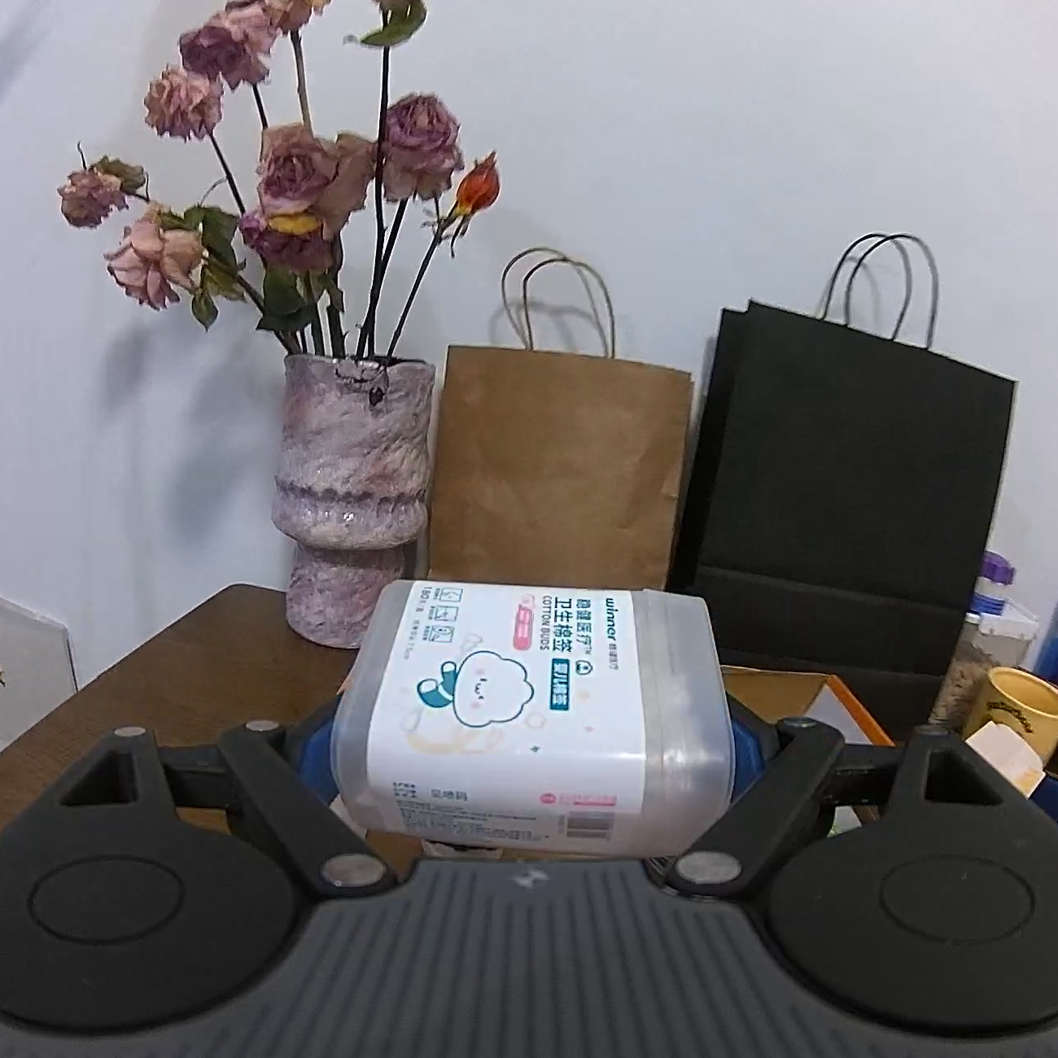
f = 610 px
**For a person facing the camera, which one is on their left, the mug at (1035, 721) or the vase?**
The mug

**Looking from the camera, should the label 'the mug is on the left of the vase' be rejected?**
Yes

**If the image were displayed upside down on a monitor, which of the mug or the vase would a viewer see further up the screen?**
The mug

